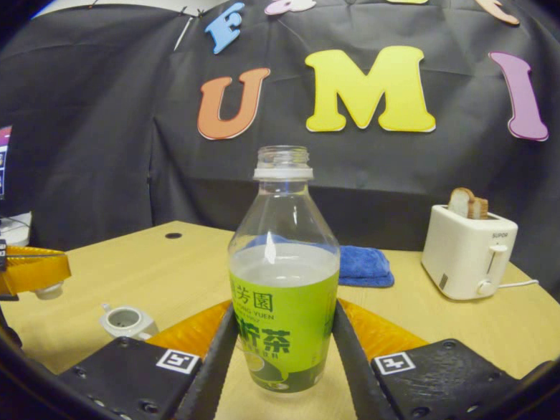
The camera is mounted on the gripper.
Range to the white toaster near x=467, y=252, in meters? about 0.286 m
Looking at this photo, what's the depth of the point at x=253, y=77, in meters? about 0.753 m
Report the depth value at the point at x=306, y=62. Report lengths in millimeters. about 635 mm
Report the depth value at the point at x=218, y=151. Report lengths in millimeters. about 847 mm
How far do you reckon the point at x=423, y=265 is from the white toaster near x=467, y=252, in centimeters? about 17.9 cm
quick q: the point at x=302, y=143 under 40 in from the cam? yes
